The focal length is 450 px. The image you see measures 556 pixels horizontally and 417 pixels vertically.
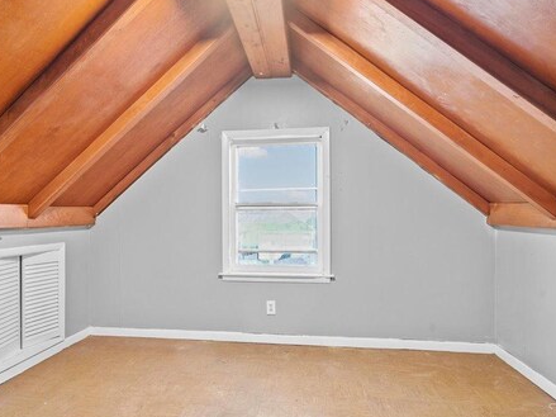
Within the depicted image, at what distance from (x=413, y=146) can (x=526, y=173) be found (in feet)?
3.40

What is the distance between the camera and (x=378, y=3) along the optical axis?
6.07ft

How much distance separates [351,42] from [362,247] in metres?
1.80

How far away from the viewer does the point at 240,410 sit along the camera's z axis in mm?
2514

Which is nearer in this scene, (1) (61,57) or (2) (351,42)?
(1) (61,57)

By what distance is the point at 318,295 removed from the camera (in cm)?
381

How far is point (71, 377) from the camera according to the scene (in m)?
2.95

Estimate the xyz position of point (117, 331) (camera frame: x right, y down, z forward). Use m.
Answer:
(-1.48, 1.13, 3.98)

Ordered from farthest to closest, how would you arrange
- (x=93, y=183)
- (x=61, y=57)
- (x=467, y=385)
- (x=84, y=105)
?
1. (x=93, y=183)
2. (x=467, y=385)
3. (x=84, y=105)
4. (x=61, y=57)

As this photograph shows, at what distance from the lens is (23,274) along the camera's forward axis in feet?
10.1

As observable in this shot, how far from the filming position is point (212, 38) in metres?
2.67

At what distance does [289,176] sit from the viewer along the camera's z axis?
155 inches

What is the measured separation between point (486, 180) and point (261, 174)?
1759 millimetres

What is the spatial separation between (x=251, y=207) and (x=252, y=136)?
606mm

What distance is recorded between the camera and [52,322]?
11.1ft

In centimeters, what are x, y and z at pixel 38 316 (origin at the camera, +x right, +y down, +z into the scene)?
(-180, 81, 322)

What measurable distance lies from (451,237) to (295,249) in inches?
49.5

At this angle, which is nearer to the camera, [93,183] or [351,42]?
[351,42]

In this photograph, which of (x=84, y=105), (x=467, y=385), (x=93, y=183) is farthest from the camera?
(x=93, y=183)

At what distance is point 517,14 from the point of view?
156 centimetres

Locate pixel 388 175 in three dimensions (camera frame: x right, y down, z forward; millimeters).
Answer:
(891, -264, 3763)

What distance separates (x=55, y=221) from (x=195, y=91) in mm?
1466
